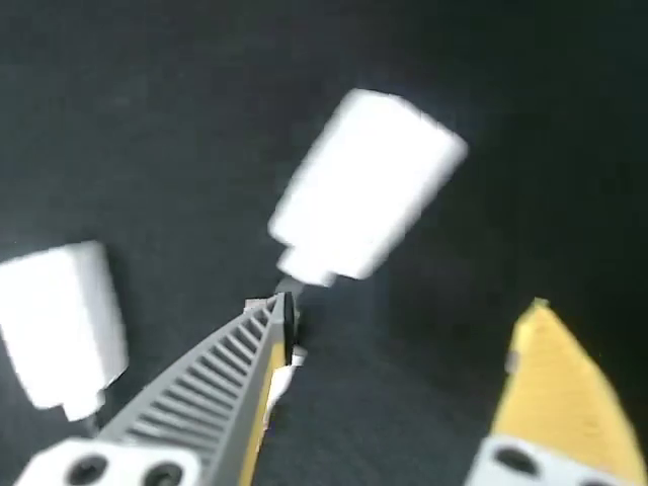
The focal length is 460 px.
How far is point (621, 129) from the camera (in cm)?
14.2
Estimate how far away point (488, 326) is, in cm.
15.4
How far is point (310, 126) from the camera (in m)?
0.15
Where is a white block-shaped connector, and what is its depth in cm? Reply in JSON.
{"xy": [62, 326], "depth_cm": 15.6}
